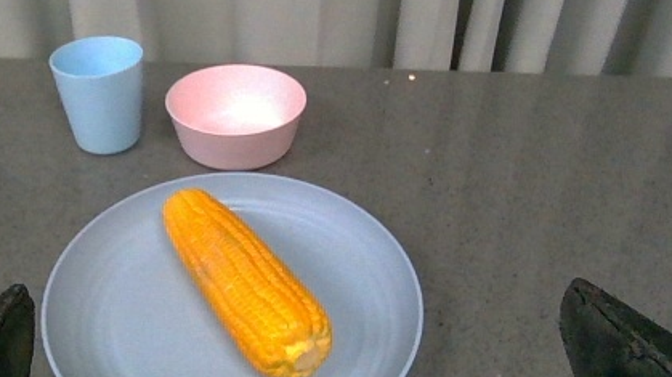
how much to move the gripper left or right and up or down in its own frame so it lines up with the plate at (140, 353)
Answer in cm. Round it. left by 7 centimetres; down by 22 centimetres
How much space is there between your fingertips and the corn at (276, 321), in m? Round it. 0.25 metres
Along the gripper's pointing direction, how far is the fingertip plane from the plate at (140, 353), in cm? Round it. 19 centimetres
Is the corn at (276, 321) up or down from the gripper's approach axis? down
